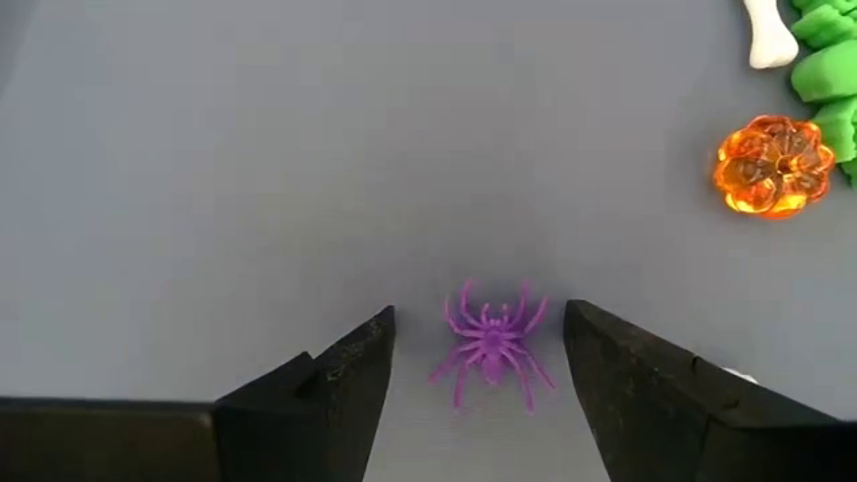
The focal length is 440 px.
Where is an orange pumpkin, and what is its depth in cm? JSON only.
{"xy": [774, 161], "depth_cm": 9.7}
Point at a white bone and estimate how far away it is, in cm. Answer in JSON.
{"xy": [774, 44], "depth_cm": 9.7}
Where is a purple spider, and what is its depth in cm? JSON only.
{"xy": [496, 334], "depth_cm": 10.2}
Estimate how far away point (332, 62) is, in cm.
10.3
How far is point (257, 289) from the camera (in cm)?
10.5
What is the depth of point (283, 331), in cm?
10.5
